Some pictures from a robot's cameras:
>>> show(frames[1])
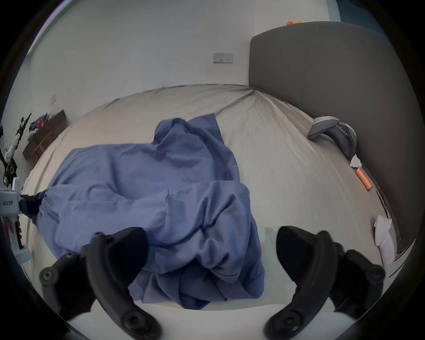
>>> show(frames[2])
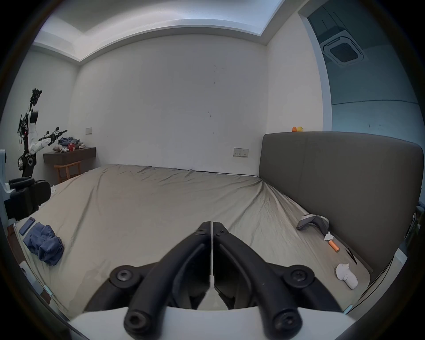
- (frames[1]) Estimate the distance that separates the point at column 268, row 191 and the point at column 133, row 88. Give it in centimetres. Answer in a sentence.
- In the real scene, the point at column 268, row 191 and the point at column 133, row 88 are separated by 134.9 centimetres, point to point.
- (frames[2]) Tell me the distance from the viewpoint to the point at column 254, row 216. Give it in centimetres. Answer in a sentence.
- The camera's distance to the point at column 254, row 216 comes out to 60.5 centimetres.
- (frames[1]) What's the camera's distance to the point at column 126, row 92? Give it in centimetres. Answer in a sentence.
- From where the picture was taken, the point at column 126, row 92 is about 87.3 centimetres away.
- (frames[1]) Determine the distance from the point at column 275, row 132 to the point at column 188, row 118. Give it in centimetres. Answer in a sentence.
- The direct distance between the point at column 275, row 132 and the point at column 188, row 118 works out to 25.9 centimetres.
